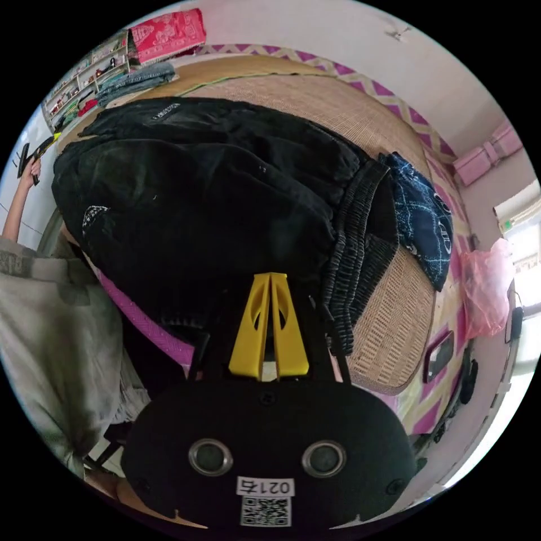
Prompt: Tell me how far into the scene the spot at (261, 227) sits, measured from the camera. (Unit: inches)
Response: The depth is 10.2 inches.

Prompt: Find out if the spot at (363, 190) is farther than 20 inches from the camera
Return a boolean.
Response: False

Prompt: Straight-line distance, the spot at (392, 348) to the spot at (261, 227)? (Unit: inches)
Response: My estimate is 17.4 inches.

